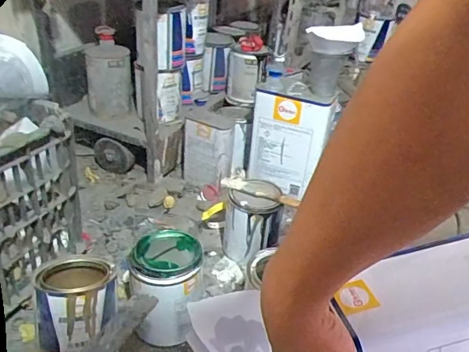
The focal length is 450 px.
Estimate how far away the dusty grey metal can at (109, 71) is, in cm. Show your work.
Edges: (106, 25), (111, 117)
True span ≈ 21.0 cm
Span in pixels = sqrt((111 - 106)^2 + (117 - 25)^2) = 92 px
Distance from the camera = focal length * true span / span in pixels = 450 * 21.0 / 92 = 102.7 cm
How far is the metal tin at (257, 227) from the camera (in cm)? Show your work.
Edges: (254, 179), (244, 265)
True span ≈ 16.3 cm
Span in pixels = sqrt((254 - 244)^2 + (265 - 179)^2) = 87 px
Distance from the camera = focal length * true span / span in pixels = 450 * 16.3 / 87 = 84.3 cm
